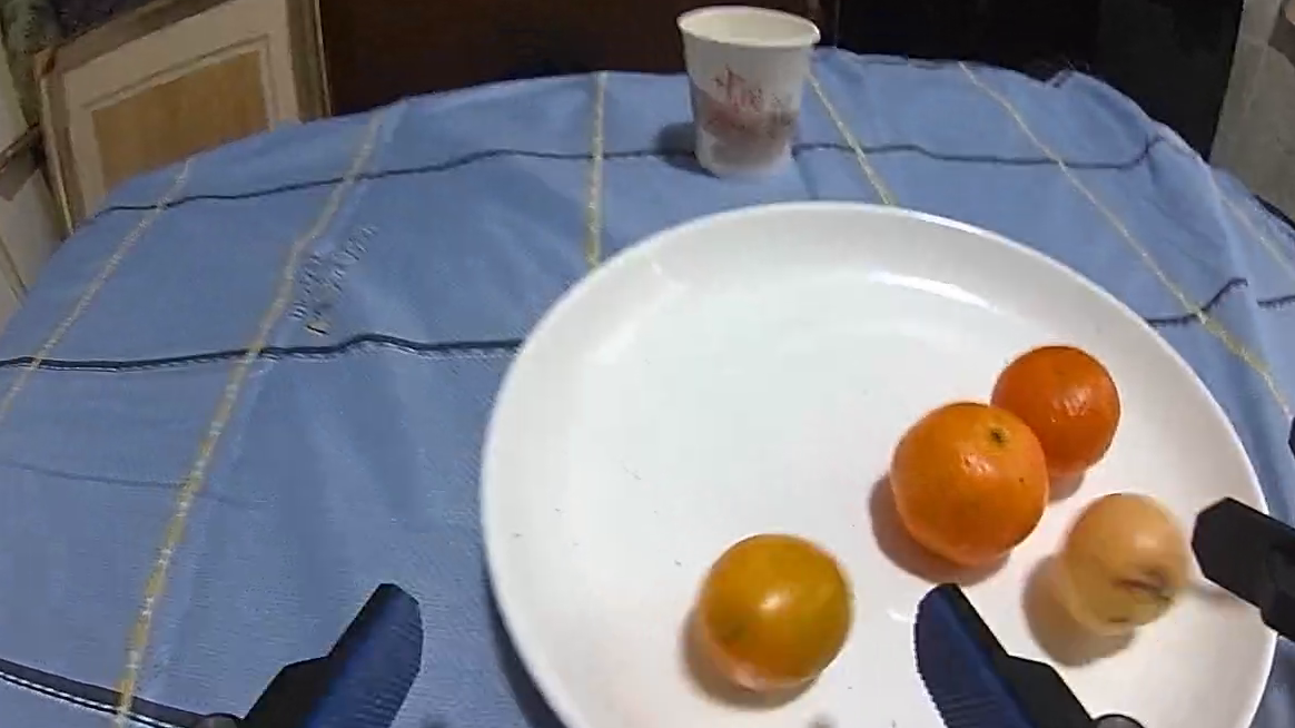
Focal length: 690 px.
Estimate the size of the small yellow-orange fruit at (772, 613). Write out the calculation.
Real span ≈ 3.9 cm
Edges: (752, 694), (793, 535)
Span in the image = sqrt((793 - 752)^2 + (694 - 535)^2) = 164 px
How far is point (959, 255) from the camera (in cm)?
26.4
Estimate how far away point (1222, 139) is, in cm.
113.7
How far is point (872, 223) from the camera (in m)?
0.270
